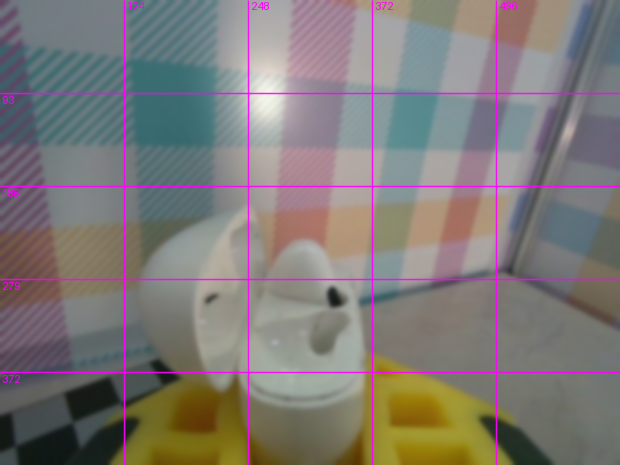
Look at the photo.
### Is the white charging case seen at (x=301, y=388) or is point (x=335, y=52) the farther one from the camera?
Point (x=335, y=52)

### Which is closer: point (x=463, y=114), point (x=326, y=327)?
Point (x=326, y=327)

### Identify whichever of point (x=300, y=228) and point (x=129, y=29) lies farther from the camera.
Point (x=300, y=228)

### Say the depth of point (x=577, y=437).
Approx. 0.426 m

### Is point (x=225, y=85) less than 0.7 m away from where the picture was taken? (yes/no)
Yes

